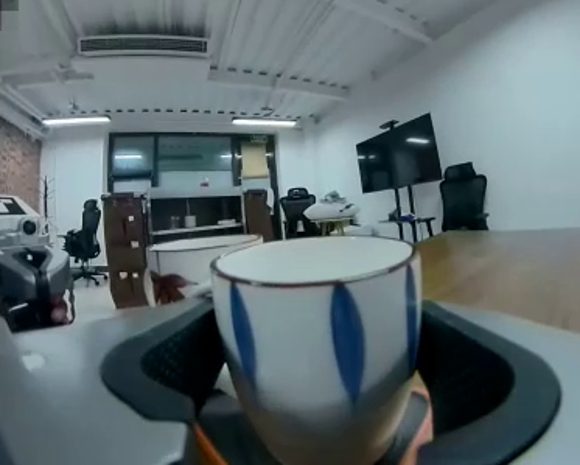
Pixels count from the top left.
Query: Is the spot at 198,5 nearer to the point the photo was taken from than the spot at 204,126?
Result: Yep.
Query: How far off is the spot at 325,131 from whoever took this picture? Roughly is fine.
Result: Depth: 14 ft.
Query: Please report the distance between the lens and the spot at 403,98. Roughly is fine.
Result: I'd estimate 8 ft.
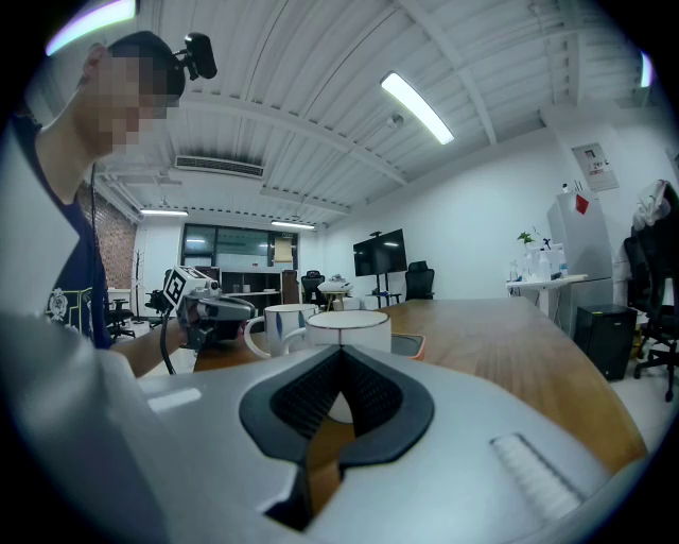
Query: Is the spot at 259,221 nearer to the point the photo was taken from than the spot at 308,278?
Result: Nope.
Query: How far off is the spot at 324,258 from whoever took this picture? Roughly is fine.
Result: Depth: 17 ft.
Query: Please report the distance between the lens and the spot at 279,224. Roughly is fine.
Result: I'd estimate 14 ft.
